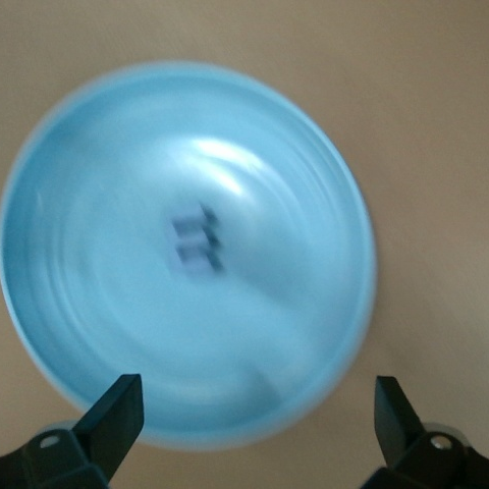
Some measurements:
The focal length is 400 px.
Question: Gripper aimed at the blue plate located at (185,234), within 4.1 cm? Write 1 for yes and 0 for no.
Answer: 0

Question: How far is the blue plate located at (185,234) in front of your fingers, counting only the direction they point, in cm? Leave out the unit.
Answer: 5.3

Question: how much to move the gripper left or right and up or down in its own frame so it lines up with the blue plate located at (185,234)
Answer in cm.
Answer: 4.2 left, then 6.5 up

